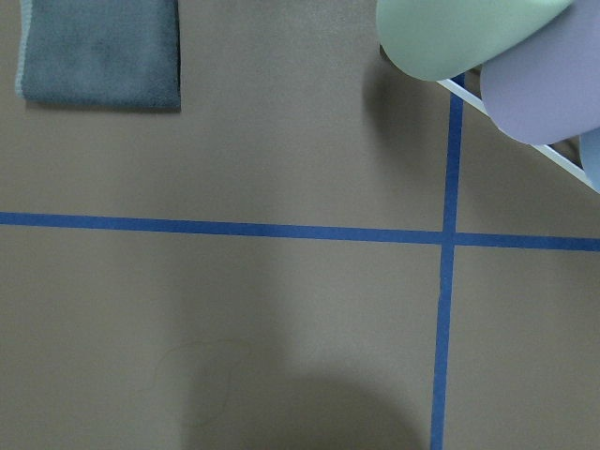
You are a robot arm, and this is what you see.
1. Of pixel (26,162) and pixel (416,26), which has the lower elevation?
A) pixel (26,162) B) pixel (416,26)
A) pixel (26,162)
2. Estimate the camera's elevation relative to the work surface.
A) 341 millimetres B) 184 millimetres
A) 341 millimetres
